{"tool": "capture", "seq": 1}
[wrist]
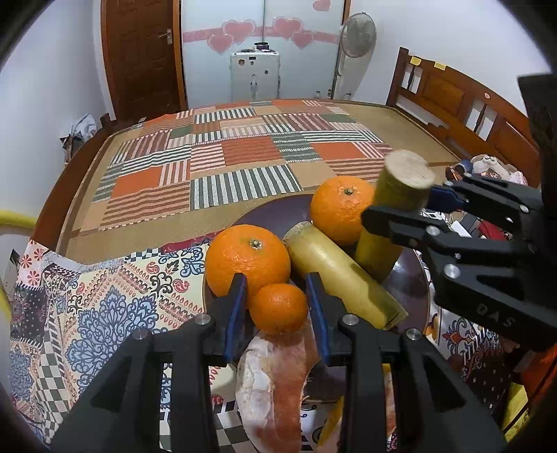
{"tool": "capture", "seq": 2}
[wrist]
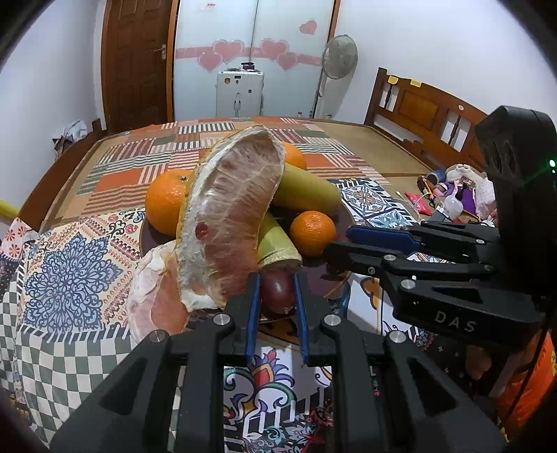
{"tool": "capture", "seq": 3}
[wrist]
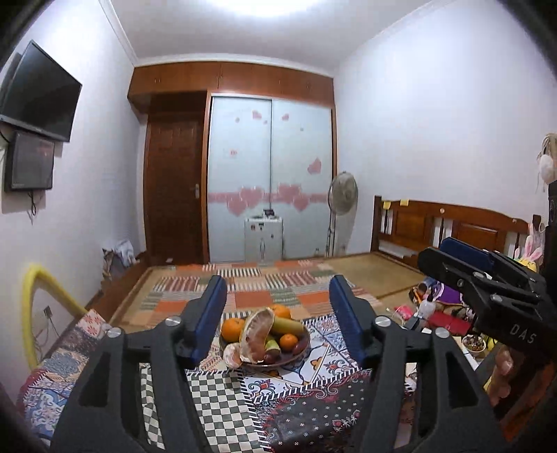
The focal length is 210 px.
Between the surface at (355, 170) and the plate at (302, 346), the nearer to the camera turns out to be the plate at (302, 346).
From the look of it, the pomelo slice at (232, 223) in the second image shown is 116mm from the camera.
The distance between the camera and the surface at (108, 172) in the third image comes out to 1571mm.
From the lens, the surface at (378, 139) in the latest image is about 1718mm away.
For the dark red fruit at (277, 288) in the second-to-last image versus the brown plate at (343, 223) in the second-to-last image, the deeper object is the brown plate.
